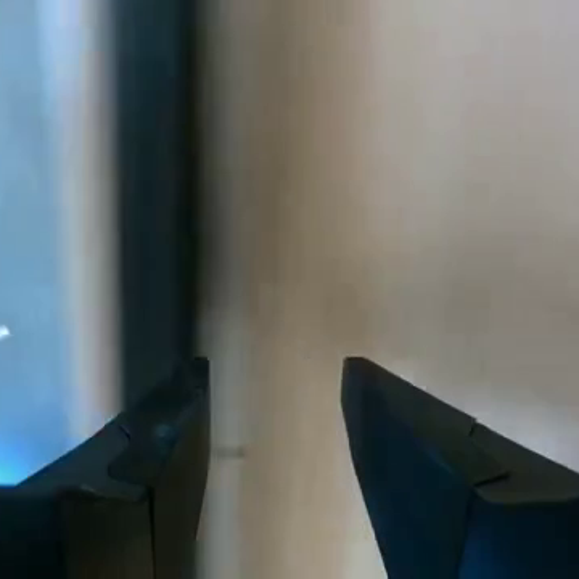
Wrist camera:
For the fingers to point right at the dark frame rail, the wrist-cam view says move up.
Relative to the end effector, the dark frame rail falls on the left.
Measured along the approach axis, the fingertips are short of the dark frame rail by 2 centimeters.
